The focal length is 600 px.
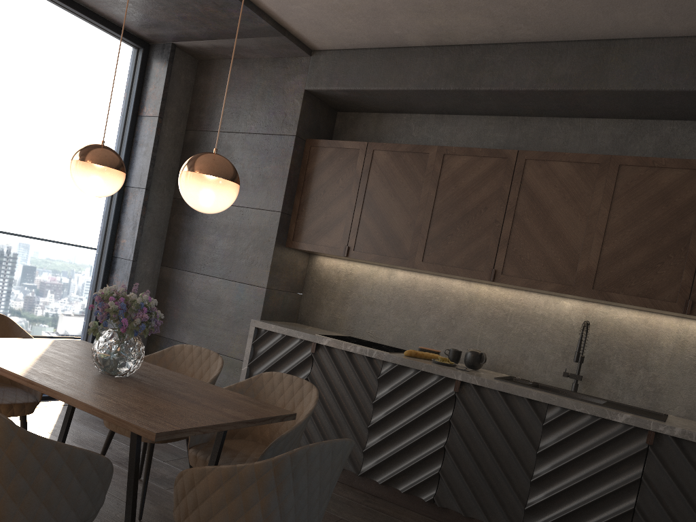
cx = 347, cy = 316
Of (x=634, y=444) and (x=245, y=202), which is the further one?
(x=245, y=202)

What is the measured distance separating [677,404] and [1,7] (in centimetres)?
507

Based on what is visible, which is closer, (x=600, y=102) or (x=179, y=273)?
(x=600, y=102)

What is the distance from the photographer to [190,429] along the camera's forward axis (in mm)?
2012

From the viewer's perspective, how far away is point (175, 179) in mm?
5214

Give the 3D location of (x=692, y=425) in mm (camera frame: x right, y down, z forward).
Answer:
(1938, 613, 3373)

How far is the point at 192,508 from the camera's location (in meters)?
1.95

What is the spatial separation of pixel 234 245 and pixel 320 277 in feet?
2.46

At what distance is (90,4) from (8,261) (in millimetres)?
1985

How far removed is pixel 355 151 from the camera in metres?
4.50

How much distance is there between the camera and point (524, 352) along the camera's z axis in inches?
163

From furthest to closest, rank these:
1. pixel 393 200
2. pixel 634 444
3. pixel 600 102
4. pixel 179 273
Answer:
pixel 179 273, pixel 393 200, pixel 600 102, pixel 634 444

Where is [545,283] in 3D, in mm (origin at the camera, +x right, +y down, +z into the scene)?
(1232, -201, 3744)

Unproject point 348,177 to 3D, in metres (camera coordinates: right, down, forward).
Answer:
(0.00, -1.04, 4.52)

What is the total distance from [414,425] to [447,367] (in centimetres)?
43

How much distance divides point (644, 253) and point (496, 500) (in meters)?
1.68

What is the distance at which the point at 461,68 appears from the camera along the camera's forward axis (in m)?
3.96

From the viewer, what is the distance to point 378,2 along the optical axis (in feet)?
11.9

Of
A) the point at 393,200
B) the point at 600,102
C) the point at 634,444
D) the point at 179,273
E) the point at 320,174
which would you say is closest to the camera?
the point at 634,444

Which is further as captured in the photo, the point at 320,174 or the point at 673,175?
the point at 320,174

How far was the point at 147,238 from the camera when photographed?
5.08 m

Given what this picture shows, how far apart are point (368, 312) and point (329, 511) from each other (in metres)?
1.69

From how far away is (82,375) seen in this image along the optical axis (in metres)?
2.45
